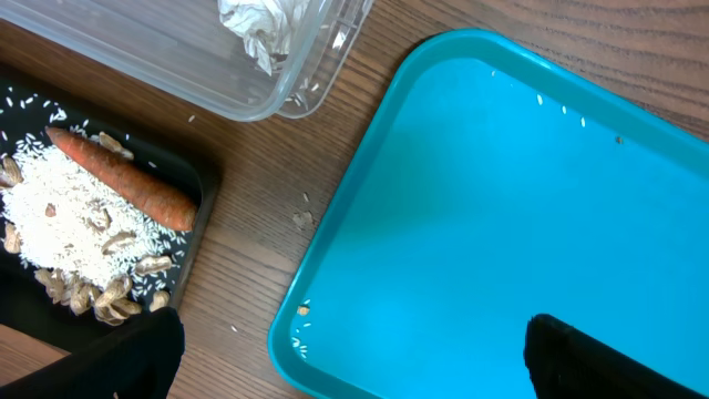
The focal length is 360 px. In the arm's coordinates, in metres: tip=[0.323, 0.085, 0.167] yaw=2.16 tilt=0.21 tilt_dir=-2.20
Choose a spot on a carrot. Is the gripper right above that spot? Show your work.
Carrot: at (151, 194)
Spot straight below the gripper: (373, 185)
Gap right in the picture ≈ -0.153 m
Gap up in the picture ≈ -0.005 m
Picture right, in the arm's axes = (cos(yaw), sin(yaw)) = (cos(2.16), sin(2.16)) = (-0.556, 0.831)
Picture up, in the arm's axes = (-sin(yaw), cos(yaw)) = (-0.831, -0.556)
Move = gap right * picture right + gap up * picture up = -0.153 * (-0.556, 0.831) + (-0.005) * (-0.831, -0.556) = (0.089, -0.124) m
Goal = tip + move = (0.323, 0.085) + (0.089, -0.124) = (0.412, -0.039) m
Length of the move = sqrt(0.089^2 + (-0.124)^2) = 0.153 m
Lined up (within 0.02 m)? 0.153 >= 0.02, so no
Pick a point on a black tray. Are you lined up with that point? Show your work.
Black tray: at (45, 320)
Spot straight below the gripper: (373, 185)
Gap right in the picture ≈ -0.276 m
Gap up in the picture ≈ -0.123 m
Picture right, in the arm's axes = (cos(yaw), sin(yaw)) = (cos(2.16), sin(2.16)) = (-0.556, 0.831)
Picture up, in the arm's axes = (-sin(yaw), cos(yaw)) = (-0.831, -0.556)
Move = gap right * picture right + gap up * picture up = -0.276 * (-0.556, 0.831) + (-0.123) * (-0.831, -0.556) = (0.256, -0.161) m
Goal = tip + move = (0.323, 0.085) + (0.256, -0.161) = (0.579, -0.076) m
Length of the move = sqrt(0.256^2 + (-0.161)^2) = 0.302 m
Lined up (within 0.02 m)? 0.302 >= 0.02, so no
